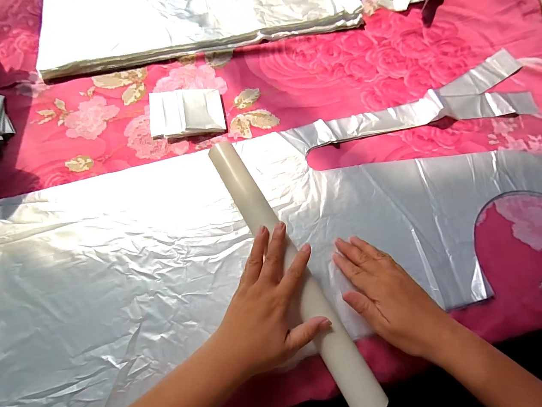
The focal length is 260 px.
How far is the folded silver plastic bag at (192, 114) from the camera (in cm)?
41.9
